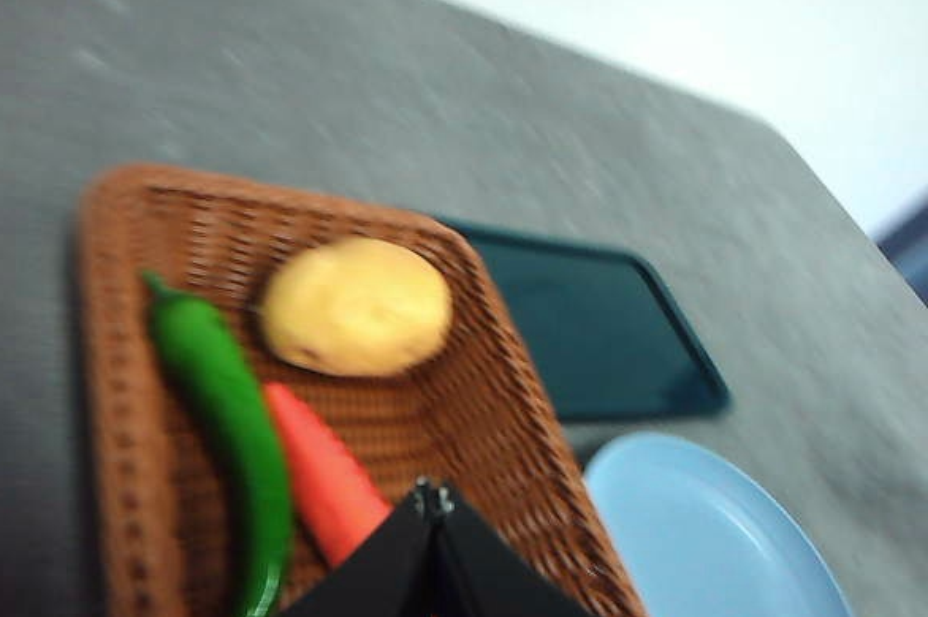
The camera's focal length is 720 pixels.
the long orange-red carrot seen at [330, 491] offset from gripper (L/R) ... 1.6 inches left
the long orange-red carrot seen at [330, 491] depth ... 11.1 inches
the brown wicker basket seen at [136, 458] lateral side vs the fingertips ... left
approach-axis distance from the gripper tips to the brown wicker basket seen at [136, 458] ... 3.8 inches
